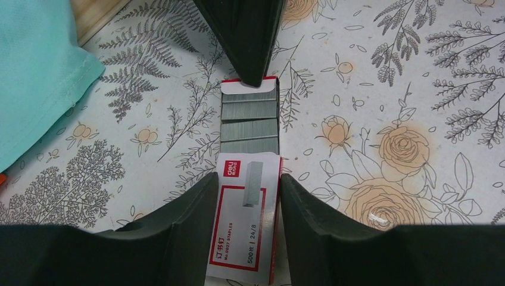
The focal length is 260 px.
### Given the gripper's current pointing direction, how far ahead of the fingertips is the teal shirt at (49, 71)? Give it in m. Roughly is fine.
approx. 0.08 metres

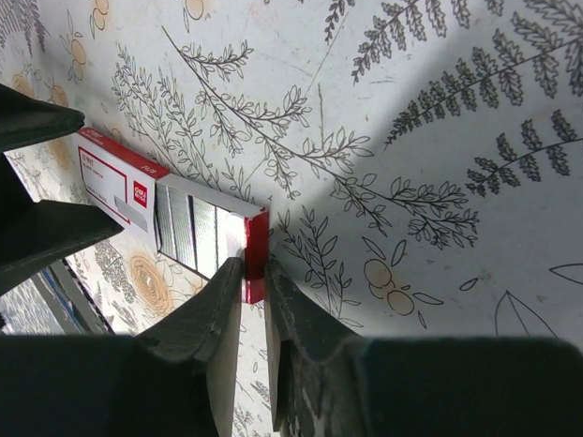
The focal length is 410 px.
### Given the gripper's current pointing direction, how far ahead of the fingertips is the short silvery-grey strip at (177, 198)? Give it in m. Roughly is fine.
approx. 0.03 metres

